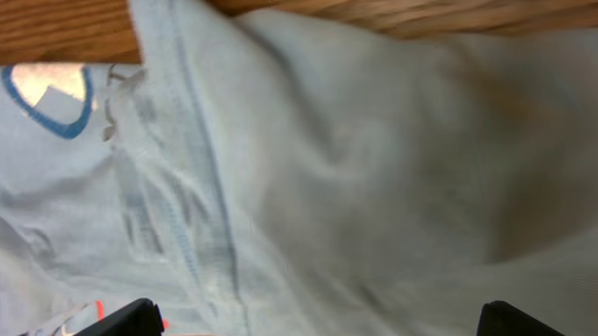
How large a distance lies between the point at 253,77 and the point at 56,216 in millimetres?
155

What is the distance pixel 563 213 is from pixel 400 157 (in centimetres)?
6.7

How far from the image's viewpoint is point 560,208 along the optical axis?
14.1cm

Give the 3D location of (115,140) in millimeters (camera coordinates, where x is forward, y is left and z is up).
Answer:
(197, 93, 14)

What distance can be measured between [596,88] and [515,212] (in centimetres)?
5.2

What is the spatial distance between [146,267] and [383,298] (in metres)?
0.131

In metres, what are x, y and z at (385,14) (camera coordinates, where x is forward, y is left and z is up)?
(0.146, -0.034, 0.059)

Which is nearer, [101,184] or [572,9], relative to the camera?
[572,9]

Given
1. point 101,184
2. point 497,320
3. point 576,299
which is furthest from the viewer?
point 101,184

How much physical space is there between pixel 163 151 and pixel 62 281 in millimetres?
118

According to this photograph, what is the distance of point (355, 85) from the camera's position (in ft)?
0.503

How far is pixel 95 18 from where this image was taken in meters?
0.193

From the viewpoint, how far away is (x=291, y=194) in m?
0.174

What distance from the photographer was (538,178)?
0.141 m

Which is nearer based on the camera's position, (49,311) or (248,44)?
(248,44)

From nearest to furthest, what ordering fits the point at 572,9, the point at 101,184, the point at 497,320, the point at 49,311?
the point at 497,320, the point at 572,9, the point at 101,184, the point at 49,311

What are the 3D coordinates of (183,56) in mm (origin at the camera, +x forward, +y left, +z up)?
(163, 48, 47)

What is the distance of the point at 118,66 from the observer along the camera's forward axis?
0.642ft

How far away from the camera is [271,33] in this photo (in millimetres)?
157

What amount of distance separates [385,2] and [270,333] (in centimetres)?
17.0

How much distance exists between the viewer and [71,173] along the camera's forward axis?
22.1cm

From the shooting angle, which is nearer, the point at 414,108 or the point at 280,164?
the point at 414,108

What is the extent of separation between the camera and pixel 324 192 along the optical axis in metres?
0.170
